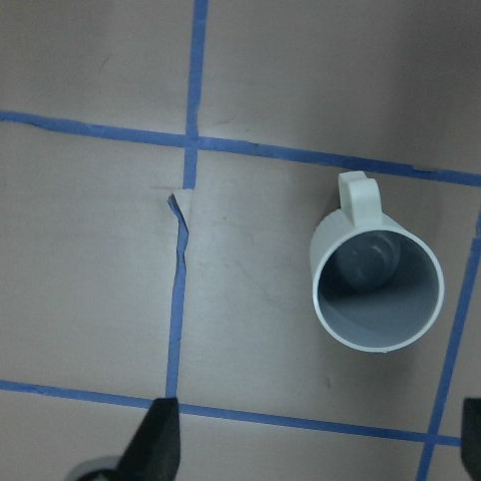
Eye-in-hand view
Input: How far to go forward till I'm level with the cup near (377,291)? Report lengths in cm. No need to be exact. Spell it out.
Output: twenty-two centimetres
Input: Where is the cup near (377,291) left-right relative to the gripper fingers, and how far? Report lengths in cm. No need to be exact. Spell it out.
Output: six centimetres right
